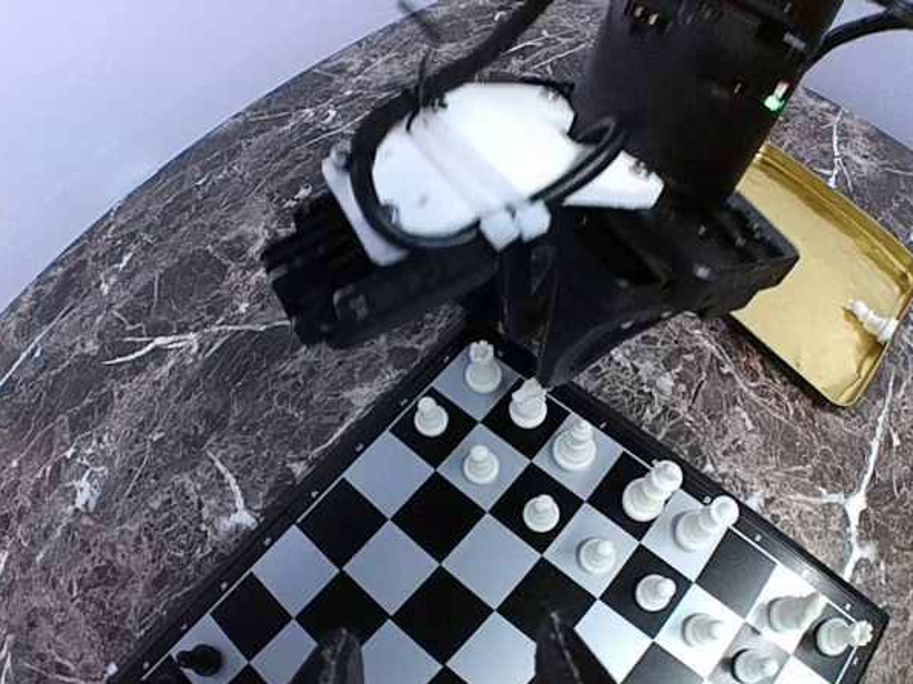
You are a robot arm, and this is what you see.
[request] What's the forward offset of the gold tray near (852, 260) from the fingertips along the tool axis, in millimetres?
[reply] Approximately 236 mm.
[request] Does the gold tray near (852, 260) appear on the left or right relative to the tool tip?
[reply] Right.
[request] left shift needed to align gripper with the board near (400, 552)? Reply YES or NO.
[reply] YES.
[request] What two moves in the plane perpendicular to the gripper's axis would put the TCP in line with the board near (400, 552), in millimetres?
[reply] Left by 20 mm, down by 79 mm.
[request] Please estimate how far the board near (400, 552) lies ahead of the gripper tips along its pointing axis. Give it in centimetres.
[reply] Approximately 11.1 cm.
